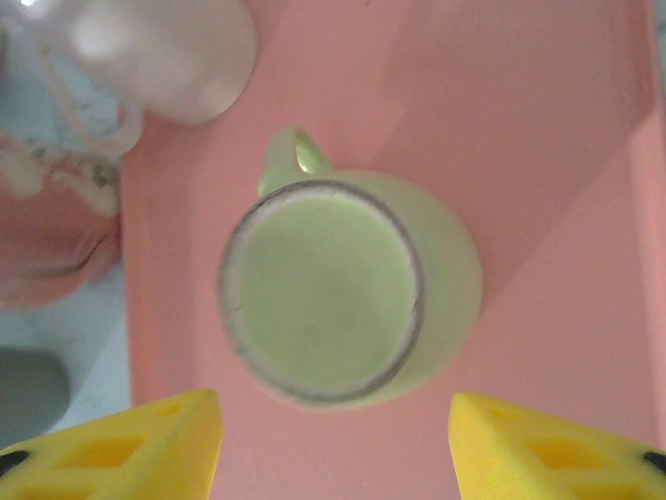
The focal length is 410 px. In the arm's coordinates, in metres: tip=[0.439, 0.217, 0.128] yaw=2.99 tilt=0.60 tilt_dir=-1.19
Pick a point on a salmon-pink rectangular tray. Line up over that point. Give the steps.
Salmon-pink rectangular tray: pixel (514, 106)
Spot straight below the gripper: (356, 392)
Error right in the picture ≈ 0.049 m
Error up in the picture ≈ 0.109 m
Picture right, in the arm's axes = (cos(yaw), sin(yaw)) = (cos(2.99), sin(2.99)) = (-0.989, 0.151)
Picture up, in the arm's axes = (-sin(yaw), cos(yaw)) = (-0.151, -0.989)
Move = error right × picture right + error up × picture up = 0.049 × (-0.989, 0.151) + 0.109 × (-0.151, -0.989) = (-0.065, -0.100) m
Goal = tip + move = (0.439, 0.217) + (-0.065, -0.100) = (0.374, 0.117) m
Length of the move = √((-0.065)² + (-0.100)²) = 0.119 m
Lined up already (within 0.02 m)? 0.119 ≥ 0.02, so no
